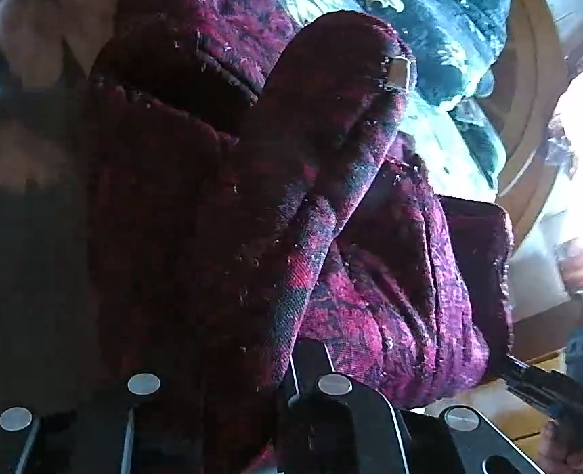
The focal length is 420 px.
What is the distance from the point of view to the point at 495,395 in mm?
1761

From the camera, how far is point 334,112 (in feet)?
0.37

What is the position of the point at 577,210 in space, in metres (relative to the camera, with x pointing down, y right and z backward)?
(-0.088, 1.339, -1.607)

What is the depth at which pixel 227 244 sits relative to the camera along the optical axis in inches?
4.17

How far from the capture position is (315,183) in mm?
110

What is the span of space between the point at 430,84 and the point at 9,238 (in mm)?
1109

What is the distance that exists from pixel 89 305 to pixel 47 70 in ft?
0.42

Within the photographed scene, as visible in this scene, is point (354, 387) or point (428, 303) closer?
point (354, 387)

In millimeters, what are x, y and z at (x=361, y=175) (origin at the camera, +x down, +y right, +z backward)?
(-17, 20, -115)

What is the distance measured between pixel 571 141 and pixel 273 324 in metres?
1.94

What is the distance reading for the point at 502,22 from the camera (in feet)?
4.59

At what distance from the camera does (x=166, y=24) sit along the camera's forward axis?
180mm

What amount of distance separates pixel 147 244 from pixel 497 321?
31.9 cm

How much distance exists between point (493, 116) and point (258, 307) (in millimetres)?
1885

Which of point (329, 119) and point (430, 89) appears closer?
point (329, 119)

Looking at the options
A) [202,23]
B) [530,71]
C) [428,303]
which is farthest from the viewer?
[530,71]

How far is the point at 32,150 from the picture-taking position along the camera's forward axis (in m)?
0.17

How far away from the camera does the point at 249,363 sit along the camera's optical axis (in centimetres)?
9.2

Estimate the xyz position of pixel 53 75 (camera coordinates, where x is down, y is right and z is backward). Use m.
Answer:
(-0.085, -0.125, -0.184)

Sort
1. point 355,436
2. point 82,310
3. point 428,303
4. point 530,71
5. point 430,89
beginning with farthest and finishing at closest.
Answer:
point 530,71 → point 430,89 → point 428,303 → point 82,310 → point 355,436

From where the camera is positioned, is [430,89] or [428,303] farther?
[430,89]

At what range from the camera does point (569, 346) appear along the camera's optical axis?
406 mm

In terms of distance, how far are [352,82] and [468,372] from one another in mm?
258
